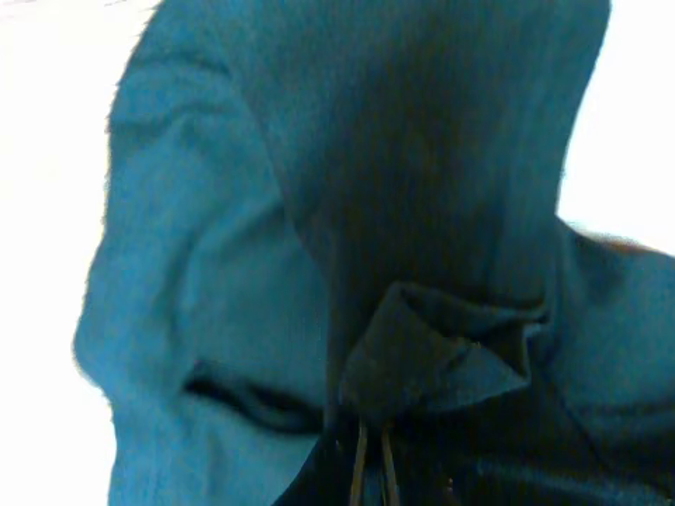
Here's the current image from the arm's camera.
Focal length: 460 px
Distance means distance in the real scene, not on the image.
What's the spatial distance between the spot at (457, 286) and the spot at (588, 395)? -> about 6 cm
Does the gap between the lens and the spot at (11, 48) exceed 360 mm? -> no
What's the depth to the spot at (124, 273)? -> about 20 cm
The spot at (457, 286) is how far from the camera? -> about 15 cm
